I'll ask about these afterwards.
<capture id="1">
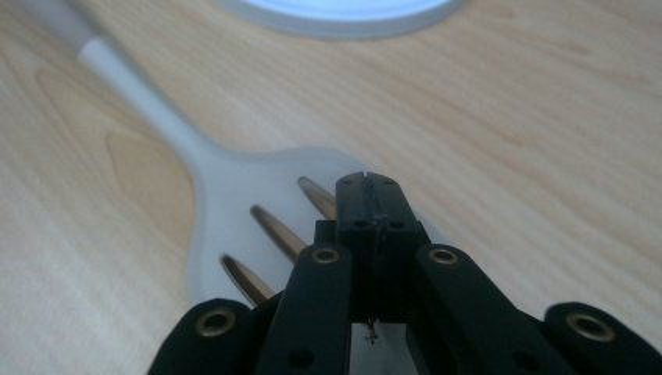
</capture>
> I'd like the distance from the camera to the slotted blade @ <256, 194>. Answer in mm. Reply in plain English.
The camera sees the slotted blade @ <256, 194> at a depth of 136 mm.
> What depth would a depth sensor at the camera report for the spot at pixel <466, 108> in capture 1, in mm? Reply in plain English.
The distance between the lens and the spot at pixel <466, 108> in capture 1 is 175 mm.
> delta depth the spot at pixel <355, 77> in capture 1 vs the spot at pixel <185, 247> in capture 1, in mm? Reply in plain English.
The depth offset of the spot at pixel <355, 77> in capture 1 relative to the spot at pixel <185, 247> in capture 1 is 49 mm.
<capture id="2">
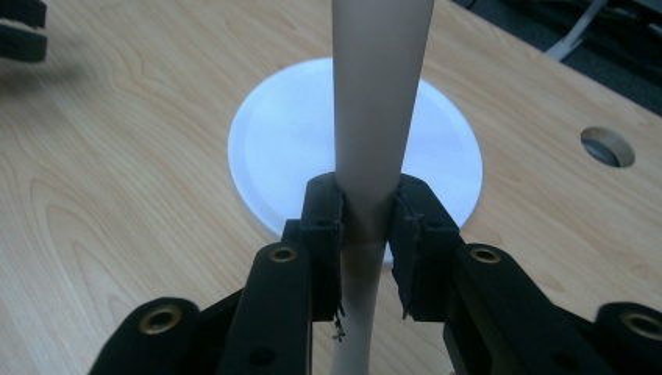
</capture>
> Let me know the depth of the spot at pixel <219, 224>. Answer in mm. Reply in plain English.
From where the picture was taken, the spot at pixel <219, 224> is about 244 mm away.
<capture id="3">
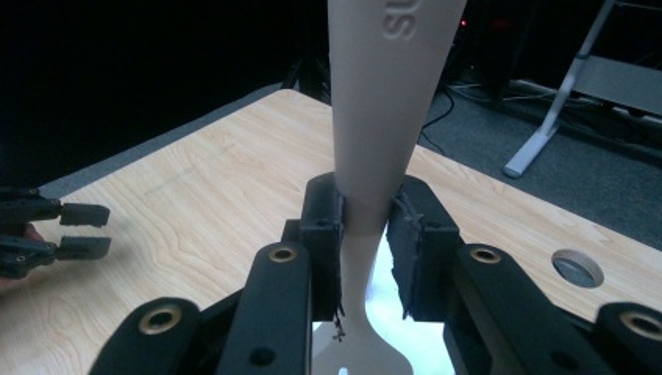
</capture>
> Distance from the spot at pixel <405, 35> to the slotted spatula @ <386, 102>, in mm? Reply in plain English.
distance from the slotted spatula @ <386, 102> to the spot at pixel <405, 35> is roughly 13 mm
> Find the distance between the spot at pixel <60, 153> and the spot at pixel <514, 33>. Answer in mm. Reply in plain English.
A string stretched from the spot at pixel <60, 153> to the spot at pixel <514, 33> would measure 1863 mm.
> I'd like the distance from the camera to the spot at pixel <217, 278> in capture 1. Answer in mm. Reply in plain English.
From the lens, the spot at pixel <217, 278> in capture 1 is about 111 mm away.
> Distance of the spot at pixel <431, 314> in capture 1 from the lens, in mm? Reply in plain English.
The estimated depth of the spot at pixel <431, 314> in capture 1 from the camera is 63 mm.
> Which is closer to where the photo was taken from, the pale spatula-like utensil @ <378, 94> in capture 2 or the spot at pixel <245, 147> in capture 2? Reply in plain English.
Comparing the pale spatula-like utensil @ <378, 94> in capture 2 and the spot at pixel <245, 147> in capture 2, the smaller distance from the camera belongs to the pale spatula-like utensil @ <378, 94> in capture 2.
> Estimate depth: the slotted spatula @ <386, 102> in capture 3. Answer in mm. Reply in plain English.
The distance between the lens and the slotted spatula @ <386, 102> in capture 3 is 65 mm.
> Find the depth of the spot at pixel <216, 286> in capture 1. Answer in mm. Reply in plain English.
The spot at pixel <216, 286> in capture 1 lies at roughly 112 mm from the camera.
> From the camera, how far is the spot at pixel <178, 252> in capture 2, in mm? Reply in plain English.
From where the picture was taken, the spot at pixel <178, 252> in capture 2 is about 231 mm away.
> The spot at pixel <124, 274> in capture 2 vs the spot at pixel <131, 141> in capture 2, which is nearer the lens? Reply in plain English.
When the spot at pixel <124, 274> in capture 2 and the spot at pixel <131, 141> in capture 2 are compared by distance to the camera, the closer is the spot at pixel <124, 274> in capture 2.
